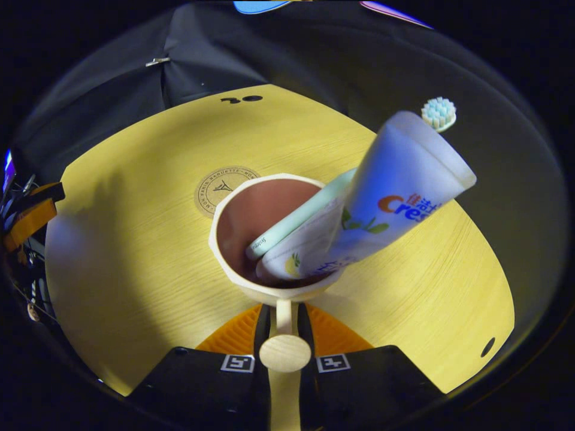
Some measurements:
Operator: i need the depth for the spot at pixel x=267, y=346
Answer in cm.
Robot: 6.9 centimetres
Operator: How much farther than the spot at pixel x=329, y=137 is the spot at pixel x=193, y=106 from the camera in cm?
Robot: 11.2 centimetres
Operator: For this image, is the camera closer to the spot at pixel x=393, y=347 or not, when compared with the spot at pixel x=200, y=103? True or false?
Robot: true
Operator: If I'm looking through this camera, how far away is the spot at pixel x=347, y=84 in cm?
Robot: 28.7 centimetres
